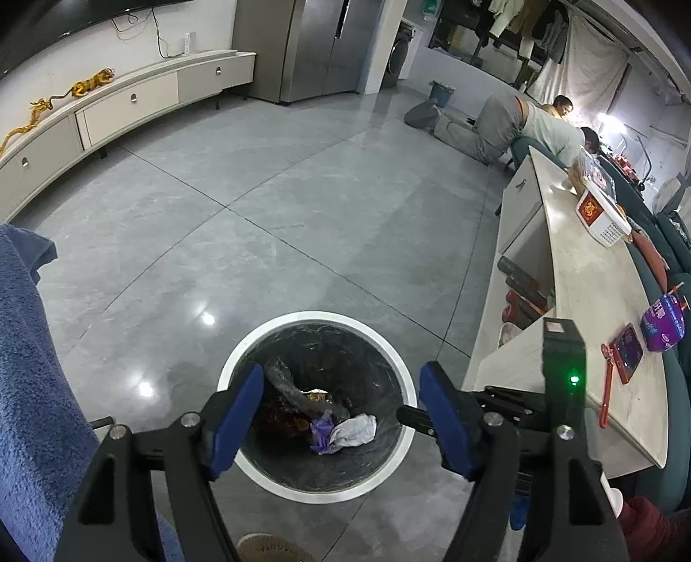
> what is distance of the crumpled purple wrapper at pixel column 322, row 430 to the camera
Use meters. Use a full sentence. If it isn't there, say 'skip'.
Looking through the camera, the crumpled purple wrapper at pixel column 322, row 430 is about 0.384 m away.
